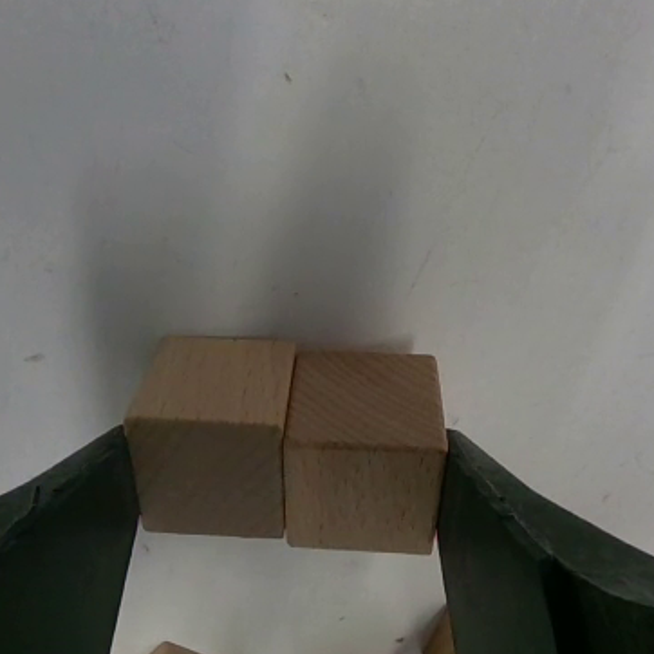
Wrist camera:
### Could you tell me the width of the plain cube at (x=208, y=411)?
2.9cm

